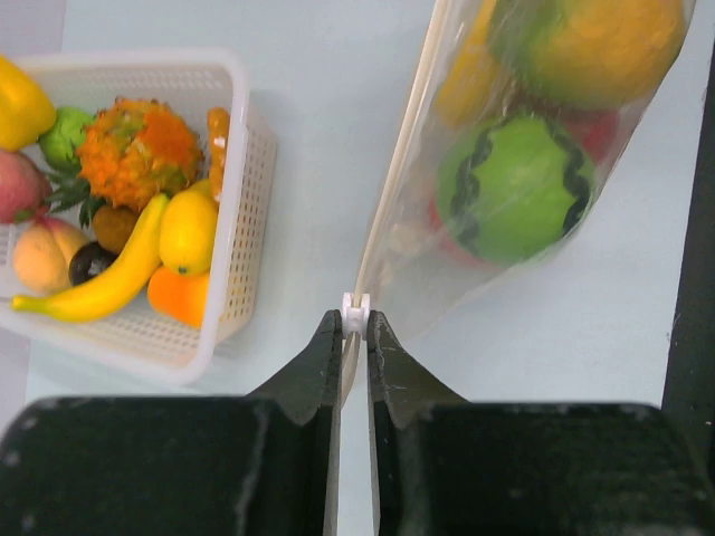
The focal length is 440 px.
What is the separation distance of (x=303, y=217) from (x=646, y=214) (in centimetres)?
28.1

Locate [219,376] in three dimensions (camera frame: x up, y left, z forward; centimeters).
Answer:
(-10.8, 14.6, 44.7)

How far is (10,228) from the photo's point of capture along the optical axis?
47.9cm

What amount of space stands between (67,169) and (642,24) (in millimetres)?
513

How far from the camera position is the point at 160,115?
38.9 centimetres

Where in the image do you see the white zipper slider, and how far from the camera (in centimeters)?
[355,314], 14.1 centimeters

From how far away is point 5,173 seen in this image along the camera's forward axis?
1.368 feet

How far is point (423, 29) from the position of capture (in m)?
0.377

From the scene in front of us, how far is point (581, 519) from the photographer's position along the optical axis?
29 millimetres

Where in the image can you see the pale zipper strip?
(397, 168)

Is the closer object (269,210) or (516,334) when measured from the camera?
(516,334)

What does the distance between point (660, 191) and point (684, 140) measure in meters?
0.038

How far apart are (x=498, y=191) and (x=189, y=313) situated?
0.947ft

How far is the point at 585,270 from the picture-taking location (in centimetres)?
32.6

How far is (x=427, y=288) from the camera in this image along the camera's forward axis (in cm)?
33.9

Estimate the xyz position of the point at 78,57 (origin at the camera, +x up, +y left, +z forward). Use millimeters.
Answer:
(196, 258, 395)

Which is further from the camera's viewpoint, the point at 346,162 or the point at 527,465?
the point at 346,162

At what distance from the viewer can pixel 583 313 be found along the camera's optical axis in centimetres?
32.6
